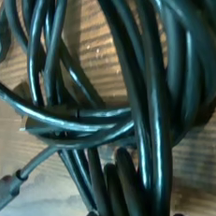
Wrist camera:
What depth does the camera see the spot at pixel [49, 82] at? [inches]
Close to 5.1 inches.
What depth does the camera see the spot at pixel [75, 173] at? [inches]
Close to 5.4 inches.
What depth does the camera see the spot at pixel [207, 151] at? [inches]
Close to 3.9 inches.
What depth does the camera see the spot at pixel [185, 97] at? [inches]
Close to 3.2 inches.
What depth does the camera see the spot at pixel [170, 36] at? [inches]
Close to 3.0 inches.
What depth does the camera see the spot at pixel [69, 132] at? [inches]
Close to 4.9 inches.
